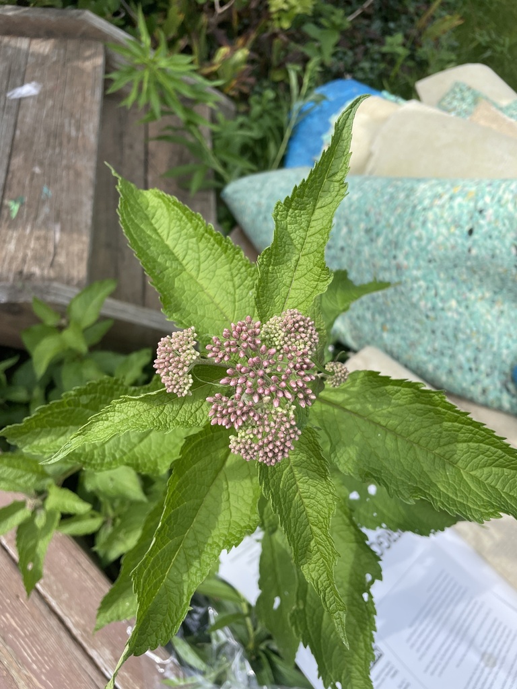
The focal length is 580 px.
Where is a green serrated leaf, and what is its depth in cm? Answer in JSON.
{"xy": [193, 533], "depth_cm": 25.3}
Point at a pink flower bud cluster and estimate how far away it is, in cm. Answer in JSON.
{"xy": [264, 382], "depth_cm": 25.1}
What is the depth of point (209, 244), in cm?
28.1
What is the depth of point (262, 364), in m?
0.251
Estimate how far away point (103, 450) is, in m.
0.300
